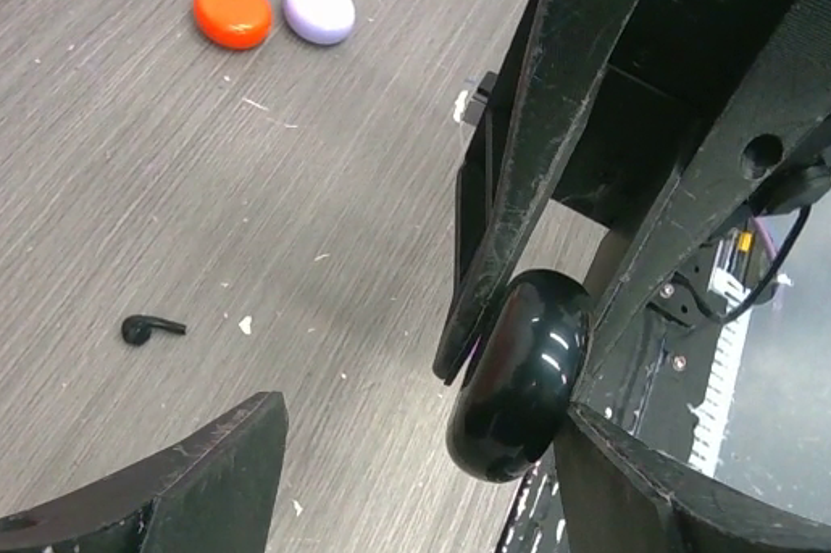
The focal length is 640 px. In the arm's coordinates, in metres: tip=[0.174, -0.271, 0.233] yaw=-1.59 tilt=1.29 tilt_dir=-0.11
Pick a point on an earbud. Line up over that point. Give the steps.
Earbud: pixel (137, 326)
Going straight down, the gripper lands at: (292, 512)
Gap right in the image ~ -0.092 m
Gap up in the image ~ 0.089 m
Image right, in the arm's axes = (cos(yaw), sin(yaw)) = (cos(-1.59), sin(-1.59)) = (-0.019, -1.000)
Image up, in the arm's axes = (-sin(yaw), cos(yaw)) = (1.000, -0.019)
Move = gap right * image right + gap up * image up = -0.092 * (-0.019, -1.000) + 0.089 * (1.000, -0.019) = (0.091, 0.090) m
Goal = tip + move = (0.174, -0.271) + (0.091, 0.090) = (0.265, -0.181) m
Distance to move = sqrt(0.091**2 + 0.090**2) = 0.128 m
Lined up already (within 0.02 m)? 0.128 >= 0.02, so no
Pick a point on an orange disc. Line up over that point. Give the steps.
Orange disc: pixel (229, 7)
Going straight down, the gripper lands at: (292, 512)
Gap right in the image ~ -0.074 m
Gap up in the image ~ 0.307 m
Image right, in the arm's axes = (cos(yaw), sin(yaw)) = (cos(-1.59), sin(-1.59)) = (-0.019, -1.000)
Image up, in the arm's axes = (-sin(yaw), cos(yaw)) = (1.000, -0.019)
Move = gap right * image right + gap up * image up = -0.074 * (-0.019, -1.000) + 0.307 * (1.000, -0.019) = (0.308, 0.068) m
Goal = tip + move = (0.174, -0.271) + (0.308, 0.068) = (0.482, -0.203) m
Distance to move = sqrt(0.308**2 + 0.068**2) = 0.315 m
Lined up already (within 0.02 m)? 0.315 >= 0.02, so no
